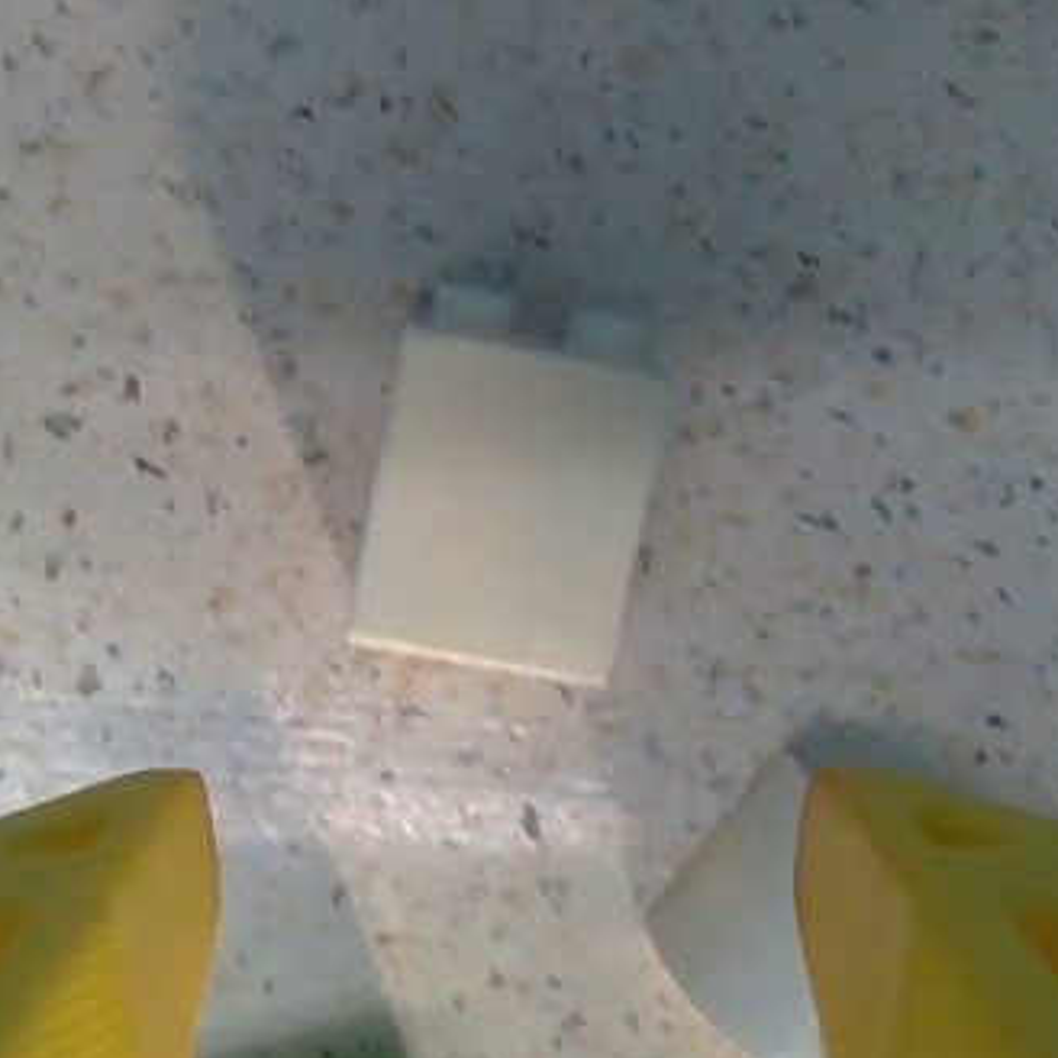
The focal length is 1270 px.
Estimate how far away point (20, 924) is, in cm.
6.8
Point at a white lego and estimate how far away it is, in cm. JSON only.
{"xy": [524, 449], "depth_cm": 14.4}
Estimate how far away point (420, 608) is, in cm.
14.7
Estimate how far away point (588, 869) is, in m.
0.17
